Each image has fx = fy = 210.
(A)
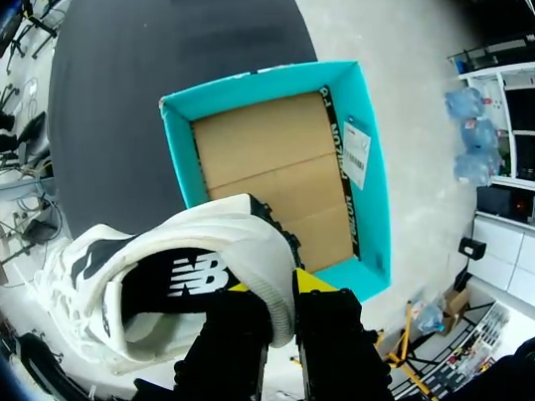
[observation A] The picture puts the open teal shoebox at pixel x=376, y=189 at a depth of 315 mm.
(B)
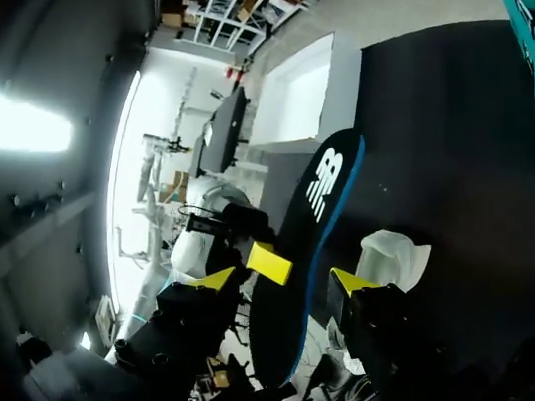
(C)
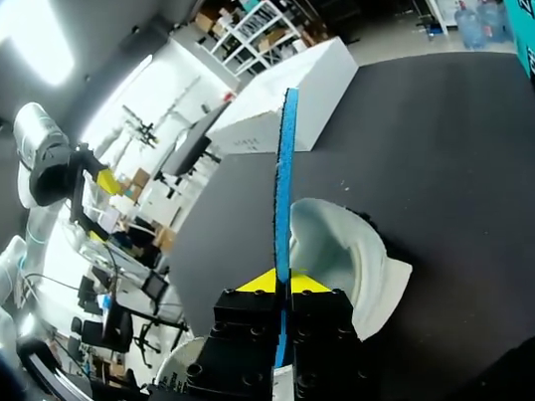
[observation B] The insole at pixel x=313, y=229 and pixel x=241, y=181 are 3195 mm apart.
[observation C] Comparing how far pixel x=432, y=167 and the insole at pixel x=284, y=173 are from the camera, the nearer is the insole at pixel x=284, y=173.
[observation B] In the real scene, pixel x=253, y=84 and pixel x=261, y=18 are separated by 1451 mm, point to point.
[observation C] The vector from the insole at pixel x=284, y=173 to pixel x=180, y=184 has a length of 3628 mm.
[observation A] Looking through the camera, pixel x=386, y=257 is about 329 mm away.
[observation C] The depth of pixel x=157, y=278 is 1546 mm.
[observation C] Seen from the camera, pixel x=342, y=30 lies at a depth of 3116 mm.
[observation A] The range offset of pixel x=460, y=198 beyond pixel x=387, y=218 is 1230 mm.
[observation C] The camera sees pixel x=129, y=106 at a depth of 3421 mm.
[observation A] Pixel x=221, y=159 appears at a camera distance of 391 mm.
